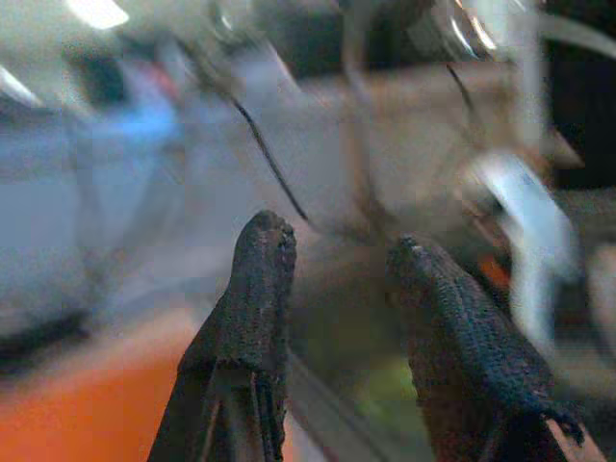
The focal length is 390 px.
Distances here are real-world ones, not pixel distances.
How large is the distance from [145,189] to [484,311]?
462 millimetres

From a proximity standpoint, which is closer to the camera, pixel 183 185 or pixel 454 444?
pixel 454 444

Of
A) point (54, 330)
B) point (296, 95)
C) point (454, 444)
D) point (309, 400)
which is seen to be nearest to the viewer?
point (454, 444)

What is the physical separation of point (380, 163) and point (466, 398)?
1.960 ft

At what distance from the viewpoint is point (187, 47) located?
1.489ft

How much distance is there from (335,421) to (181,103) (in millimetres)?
385

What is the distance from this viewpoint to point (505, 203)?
22.0cm

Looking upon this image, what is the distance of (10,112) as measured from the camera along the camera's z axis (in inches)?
15.12

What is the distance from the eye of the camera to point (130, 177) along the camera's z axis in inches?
17.93

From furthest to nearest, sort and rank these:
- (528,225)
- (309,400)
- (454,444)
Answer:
(309,400), (528,225), (454,444)

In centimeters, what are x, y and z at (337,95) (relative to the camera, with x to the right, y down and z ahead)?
(4.0, -20.0, 55.5)

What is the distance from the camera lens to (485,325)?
0.219 feet

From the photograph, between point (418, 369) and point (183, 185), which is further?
point (183, 185)

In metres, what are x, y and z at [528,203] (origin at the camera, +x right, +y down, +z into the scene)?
(0.128, -0.019, 0.226)

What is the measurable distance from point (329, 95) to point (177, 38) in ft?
0.69

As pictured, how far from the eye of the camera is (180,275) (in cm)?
50.2

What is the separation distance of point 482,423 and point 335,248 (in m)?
0.49

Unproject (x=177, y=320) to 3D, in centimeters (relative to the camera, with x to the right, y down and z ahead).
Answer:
(-13.7, 8.9, 40.8)

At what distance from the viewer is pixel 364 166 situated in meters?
0.61

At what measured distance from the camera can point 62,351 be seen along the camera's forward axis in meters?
0.38

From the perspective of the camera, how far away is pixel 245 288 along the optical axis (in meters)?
0.07

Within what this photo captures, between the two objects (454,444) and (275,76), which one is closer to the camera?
(454,444)
